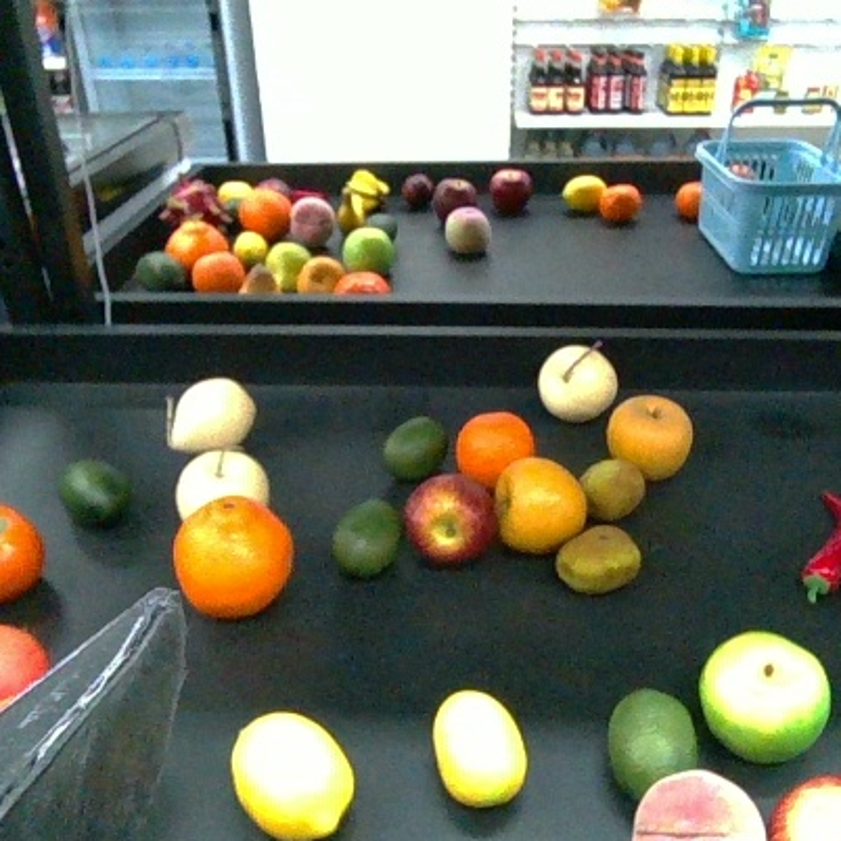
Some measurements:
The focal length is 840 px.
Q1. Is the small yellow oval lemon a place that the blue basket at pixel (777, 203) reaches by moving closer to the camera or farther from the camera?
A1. closer

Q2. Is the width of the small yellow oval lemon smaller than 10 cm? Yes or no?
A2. Yes

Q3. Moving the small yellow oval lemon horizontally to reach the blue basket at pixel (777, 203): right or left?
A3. right

